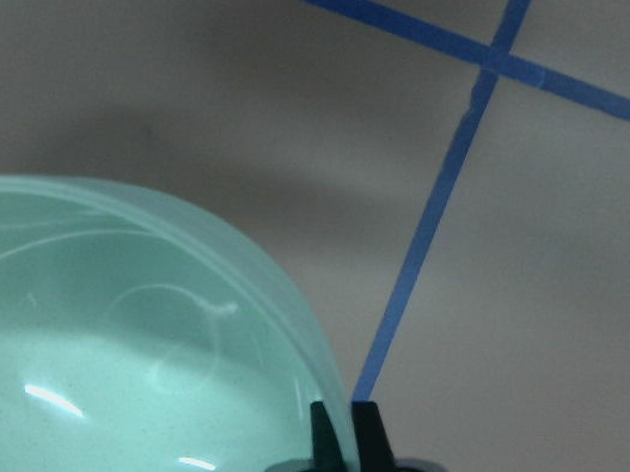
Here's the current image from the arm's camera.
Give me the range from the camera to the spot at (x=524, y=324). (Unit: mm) 302 millimetres
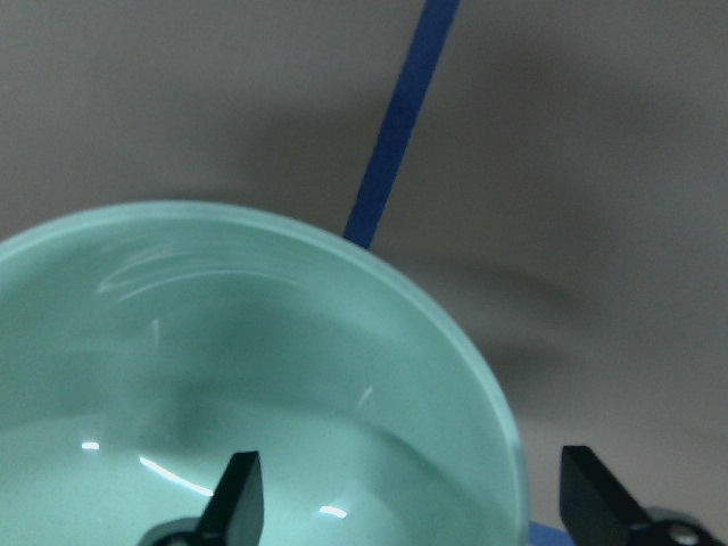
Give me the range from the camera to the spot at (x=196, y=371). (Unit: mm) 175 millimetres
